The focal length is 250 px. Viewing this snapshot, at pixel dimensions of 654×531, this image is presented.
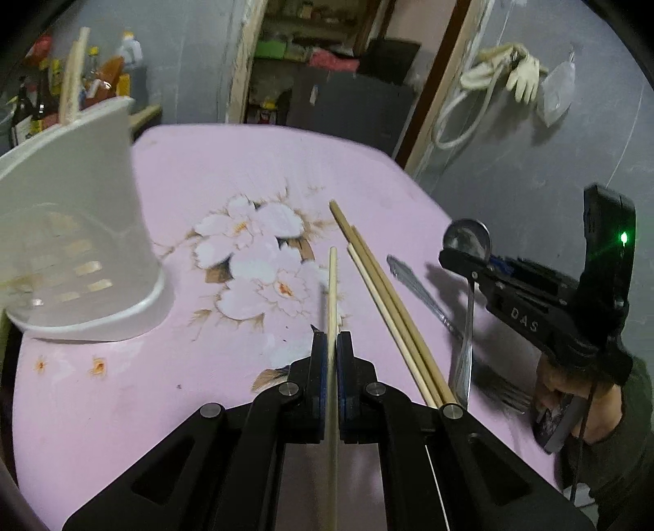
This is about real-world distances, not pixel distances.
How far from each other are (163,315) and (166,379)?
1.71 inches

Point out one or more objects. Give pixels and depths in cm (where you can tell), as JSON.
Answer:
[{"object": "worktop", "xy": [245, 172], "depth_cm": 27.0}, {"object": "chopstick", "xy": [332, 286]}, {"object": "white holder", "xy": [82, 228]}]

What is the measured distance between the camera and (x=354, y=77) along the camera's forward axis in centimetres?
86.9

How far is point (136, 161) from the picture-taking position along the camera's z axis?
24.4cm

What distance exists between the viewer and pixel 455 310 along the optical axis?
0.666 feet

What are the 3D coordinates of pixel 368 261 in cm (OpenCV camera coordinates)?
(3.5, -1.2, 21.7)

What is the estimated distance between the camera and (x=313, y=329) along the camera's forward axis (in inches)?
6.36

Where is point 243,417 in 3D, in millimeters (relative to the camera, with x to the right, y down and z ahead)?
(-27, 45, 68)

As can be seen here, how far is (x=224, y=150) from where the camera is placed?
0.29m

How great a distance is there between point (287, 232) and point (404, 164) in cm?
93.7

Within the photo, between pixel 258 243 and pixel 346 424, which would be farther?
pixel 258 243

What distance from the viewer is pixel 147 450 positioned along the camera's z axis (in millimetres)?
81

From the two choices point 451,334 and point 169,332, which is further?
point 451,334

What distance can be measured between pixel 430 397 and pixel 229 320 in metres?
0.14

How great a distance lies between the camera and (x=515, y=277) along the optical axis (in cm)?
16.7

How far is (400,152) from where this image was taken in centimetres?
97.2

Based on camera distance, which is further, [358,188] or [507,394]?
[358,188]

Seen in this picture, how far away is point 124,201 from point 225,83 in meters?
0.69
